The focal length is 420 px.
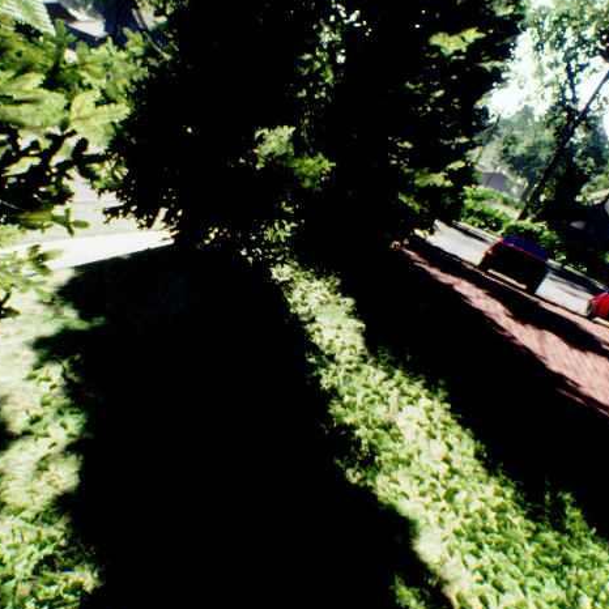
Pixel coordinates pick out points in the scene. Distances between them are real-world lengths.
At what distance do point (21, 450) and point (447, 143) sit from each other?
1686 cm

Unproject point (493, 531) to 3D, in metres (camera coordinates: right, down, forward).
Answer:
(1.62, 1.94, 3.95)

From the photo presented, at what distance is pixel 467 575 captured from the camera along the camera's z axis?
3.60 meters

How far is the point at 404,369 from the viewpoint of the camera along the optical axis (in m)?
6.17

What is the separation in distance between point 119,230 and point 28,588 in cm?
861

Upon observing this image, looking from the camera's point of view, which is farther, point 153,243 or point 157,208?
point 153,243

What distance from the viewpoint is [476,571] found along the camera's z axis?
3664 mm

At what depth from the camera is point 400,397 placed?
5.65 m

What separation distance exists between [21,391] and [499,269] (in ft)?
45.4

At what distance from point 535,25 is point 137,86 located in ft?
122

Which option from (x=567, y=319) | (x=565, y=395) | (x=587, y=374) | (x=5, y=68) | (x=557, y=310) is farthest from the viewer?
(x=557, y=310)

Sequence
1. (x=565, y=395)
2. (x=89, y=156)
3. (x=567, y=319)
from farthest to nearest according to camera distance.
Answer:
1. (x=567, y=319)
2. (x=565, y=395)
3. (x=89, y=156)

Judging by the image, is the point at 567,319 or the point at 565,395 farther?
the point at 567,319

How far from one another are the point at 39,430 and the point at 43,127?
8.48ft

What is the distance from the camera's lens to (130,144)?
6.24 metres

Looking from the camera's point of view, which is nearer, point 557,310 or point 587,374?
point 587,374

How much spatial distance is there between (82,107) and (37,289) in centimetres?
166

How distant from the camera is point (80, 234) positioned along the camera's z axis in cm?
900

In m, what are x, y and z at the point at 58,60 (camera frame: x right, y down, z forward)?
(-2.26, -2.24, 3.51)

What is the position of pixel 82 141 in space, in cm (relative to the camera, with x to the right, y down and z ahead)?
(-168, -124, 296)

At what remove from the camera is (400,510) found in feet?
13.4

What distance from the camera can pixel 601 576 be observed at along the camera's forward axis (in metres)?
3.91

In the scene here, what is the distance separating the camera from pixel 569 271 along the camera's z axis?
31.4 m
